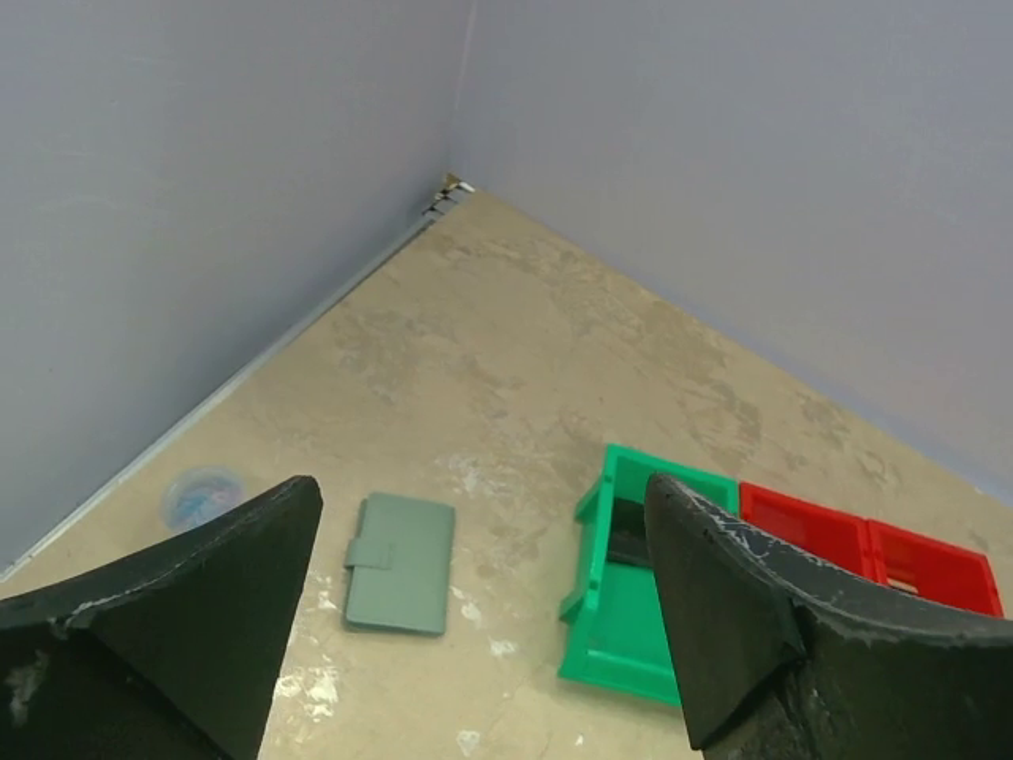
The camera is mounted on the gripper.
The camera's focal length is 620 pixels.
### On the image's horizontal axis, does the card holder near <401, 564> fall left or right of the green bin near <626, 634>?
left

### Is a gripper opening of 2 inches wide enough to fit around the card holder near <401, 564>?
no

### The green bin near <626, 634> remains still. In the picture, must the worktop near <523, 364> travel down or up to get to it?
down

### Starting at the worktop near <523, 364> in the picture, would you move down or up to reach the card holder near <401, 564>?
down

